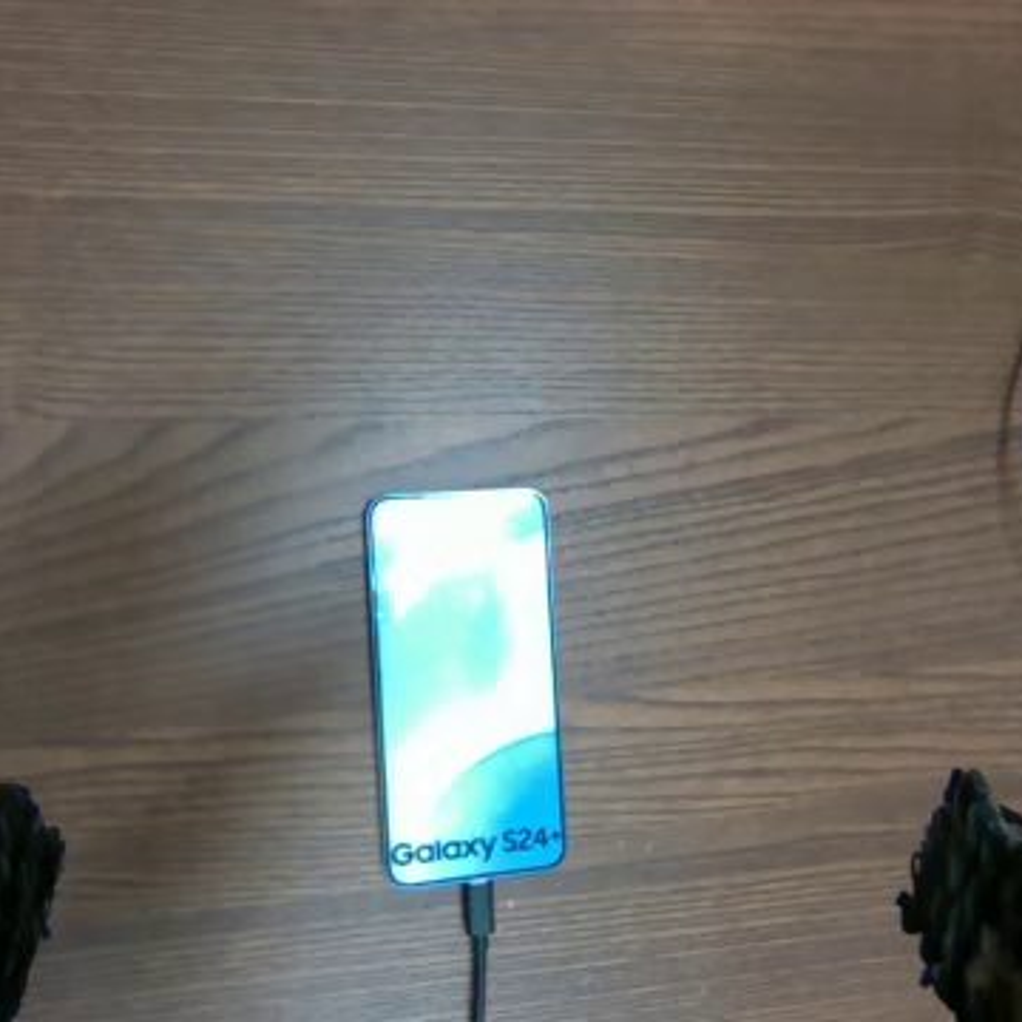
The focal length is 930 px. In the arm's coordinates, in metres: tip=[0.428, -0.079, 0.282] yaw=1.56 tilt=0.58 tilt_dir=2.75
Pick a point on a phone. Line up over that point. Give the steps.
Phone: pixel (455, 543)
Spot straight below the gripper: (325, 648)
Error right in the image ~ 0.051 m
Error up in the image ~ 0.044 m
Image right, in the arm's axes = (cos(yaw), sin(yaw)) = (cos(1.56), sin(1.56)) = (0.011, 1.000)
Image up, in the arm's axes = (-sin(yaw), cos(yaw)) = (-1.000, 0.011)
Move = error right * image right + error up * image up = 0.051 * (0.011, 1.000) + 0.044 * (-1.000, 0.011) = (-0.043, 0.051) m
New position = tip + move = (0.428, -0.079) + (-0.043, 0.051) = (0.385, -0.028) m
Length of the move = sqrt((-0.043)**2 + 0.051**2) = 0.067 m
Lined up already (within 0.02 m)? 0.067 >= 0.02, so no
